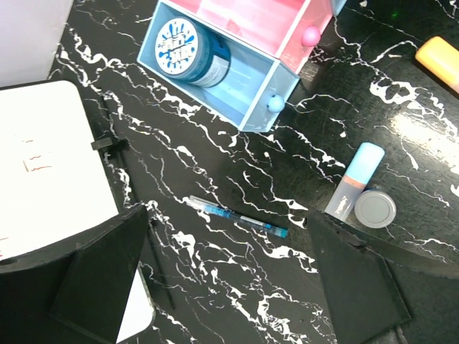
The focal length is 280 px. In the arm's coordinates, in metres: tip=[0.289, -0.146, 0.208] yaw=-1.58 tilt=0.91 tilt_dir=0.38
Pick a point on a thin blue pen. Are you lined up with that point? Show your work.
Thin blue pen: at (237, 217)
Spot straight below the gripper: (302, 184)
Error right in the image ~ -0.082 m
Error up in the image ~ -0.047 m
Image right, in the arm's axes = (cos(yaw), sin(yaw)) = (cos(-1.58), sin(-1.58)) = (-0.009, -1.000)
Image up, in the arm's axes = (-sin(yaw), cos(yaw)) = (1.000, -0.009)
Move = error right * image right + error up * image up = -0.082 * (-0.009, -1.000) + (-0.047) * (1.000, -0.009) = (-0.046, 0.082) m
Target = tip + move = (0.289, -0.146) + (-0.046, 0.082) = (0.243, -0.064) m
Distance to move = sqrt((-0.046)**2 + 0.082**2) = 0.094 m
Lined up (within 0.02 m)? 0.094 >= 0.02, so no
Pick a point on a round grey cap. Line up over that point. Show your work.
Round grey cap: at (374, 208)
Spot straight below the gripper: (302, 184)
Error right in the image ~ 0.074 m
Error up in the image ~ -0.013 m
Image right, in the arm's axes = (cos(yaw), sin(yaw)) = (cos(-1.58), sin(-1.58)) = (-0.009, -1.000)
Image up, in the arm's axes = (-sin(yaw), cos(yaw)) = (1.000, -0.009)
Move = error right * image right + error up * image up = 0.074 * (-0.009, -1.000) + (-0.013) * (1.000, -0.009) = (-0.014, -0.074) m
Target = tip + move = (0.289, -0.146) + (-0.014, -0.074) = (0.275, -0.220) m
Distance to move = sqrt((-0.014)**2 + (-0.074)**2) = 0.075 m
Lined up to begin with (within 0.02 m)? 0.075 >= 0.02, so no
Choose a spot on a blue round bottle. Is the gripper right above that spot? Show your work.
Blue round bottle: at (190, 50)
Spot straight below the gripper: (302, 184)
Error right in the image ~ -0.106 m
Error up in the image ~ 0.143 m
Image right, in the arm's axes = (cos(yaw), sin(yaw)) = (cos(-1.58), sin(-1.58)) = (-0.009, -1.000)
Image up, in the arm's axes = (-sin(yaw), cos(yaw)) = (1.000, -0.009)
Move = error right * image right + error up * image up = -0.106 * (-0.009, -1.000) + 0.143 * (1.000, -0.009) = (0.144, 0.105) m
Target = tip + move = (0.289, -0.146) + (0.144, 0.105) = (0.433, -0.041) m
Distance to move = sqrt(0.144**2 + 0.105**2) = 0.178 m
Lined up (within 0.02 m)? 0.178 >= 0.02, so no
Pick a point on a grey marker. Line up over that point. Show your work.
Grey marker: at (353, 189)
Spot straight below the gripper: (302, 184)
Error right in the image ~ 0.055 m
Error up in the image ~ -0.002 m
Image right, in the arm's axes = (cos(yaw), sin(yaw)) = (cos(-1.58), sin(-1.58)) = (-0.009, -1.000)
Image up, in the arm's axes = (-sin(yaw), cos(yaw)) = (1.000, -0.009)
Move = error right * image right + error up * image up = 0.055 * (-0.009, -1.000) + (-0.002) * (1.000, -0.009) = (-0.002, -0.055) m
Target = tip + move = (0.289, -0.146) + (-0.002, -0.055) = (0.287, -0.201) m
Distance to move = sqrt((-0.002)**2 + (-0.055)**2) = 0.055 m
Lined up to begin with (within 0.02 m)? 0.055 >= 0.02, so no
